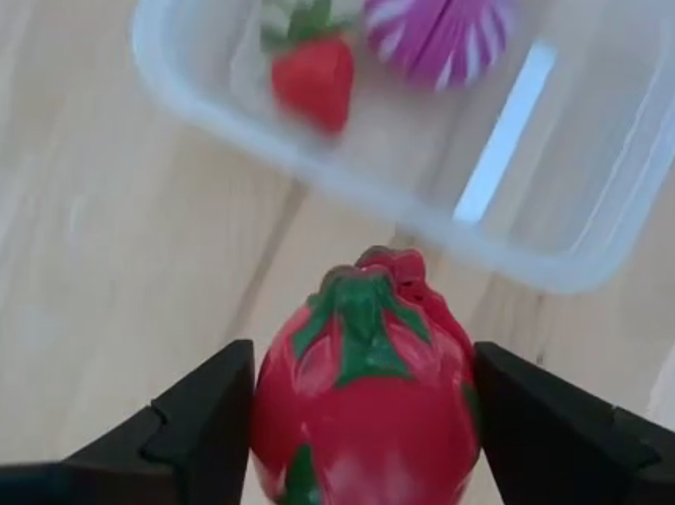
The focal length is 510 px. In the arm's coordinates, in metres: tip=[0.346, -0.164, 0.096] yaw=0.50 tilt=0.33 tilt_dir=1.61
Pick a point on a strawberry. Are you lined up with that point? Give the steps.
Strawberry: at (313, 62)
Spot straight below the gripper: (373, 370)
Gap right in the picture ≈ -0.003 m
Gap up in the picture ≈ 0.095 m
Picture right, in the arm's axes = (cos(yaw), sin(yaw)) = (cos(0.50), sin(0.50)) = (0.878, 0.479)
Picture up, in the arm's axes = (-sin(yaw), cos(yaw)) = (-0.479, 0.878)
Move = gap right × picture right + gap up × picture up = -0.003 × (0.878, 0.479) + 0.095 × (-0.479, 0.878) = (-0.048, 0.082) m
Goal = tip + move = (0.346, -0.164) + (-0.048, 0.082) = (0.298, -0.082) m
Length of the move = √((-0.048)² + 0.082²) = 0.095 m
Lined up (within 0.02 m)? 0.095 ≥ 0.02, so no
